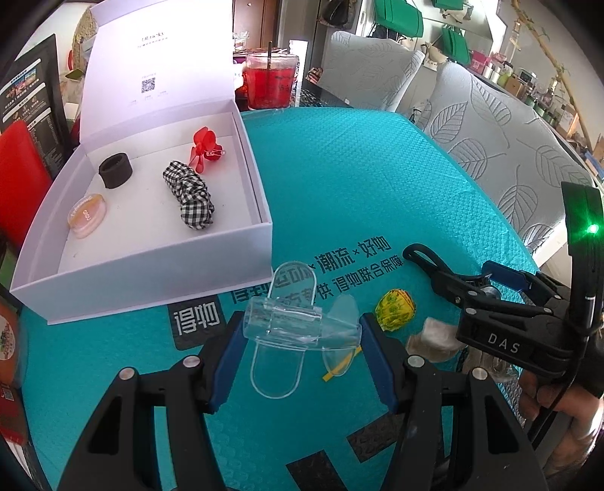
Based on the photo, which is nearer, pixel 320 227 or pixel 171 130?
pixel 320 227

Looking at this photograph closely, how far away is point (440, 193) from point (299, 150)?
0.604 feet

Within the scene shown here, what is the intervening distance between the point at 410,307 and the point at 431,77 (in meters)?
2.250

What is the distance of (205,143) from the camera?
0.658 feet

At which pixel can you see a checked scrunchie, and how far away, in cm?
[189, 195], 15.6 cm

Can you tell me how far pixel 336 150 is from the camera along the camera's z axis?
10.36 inches

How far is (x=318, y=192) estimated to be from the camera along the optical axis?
21.8 centimetres

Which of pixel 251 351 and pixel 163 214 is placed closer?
pixel 251 351

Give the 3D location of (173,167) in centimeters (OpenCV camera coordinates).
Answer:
(-12.3, -8.5, 18.7)

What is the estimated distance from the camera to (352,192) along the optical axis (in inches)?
8.79

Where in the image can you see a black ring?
(115, 170)

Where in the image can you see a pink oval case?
(87, 215)

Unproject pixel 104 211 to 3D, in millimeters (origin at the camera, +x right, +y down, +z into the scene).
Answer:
(-204, -46, 173)

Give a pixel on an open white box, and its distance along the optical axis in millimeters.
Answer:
[151, 272], 110 millimeters

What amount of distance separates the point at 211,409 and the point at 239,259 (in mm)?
85

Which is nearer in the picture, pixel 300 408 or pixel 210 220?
pixel 300 408

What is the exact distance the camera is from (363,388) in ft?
0.404

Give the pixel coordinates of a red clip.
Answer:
[206, 149]

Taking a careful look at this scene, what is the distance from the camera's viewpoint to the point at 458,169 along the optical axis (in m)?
0.279

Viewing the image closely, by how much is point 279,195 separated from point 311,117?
18.1 cm

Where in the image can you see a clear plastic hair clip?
(287,321)

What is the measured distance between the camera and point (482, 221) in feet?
0.741

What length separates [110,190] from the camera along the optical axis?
0.193 metres
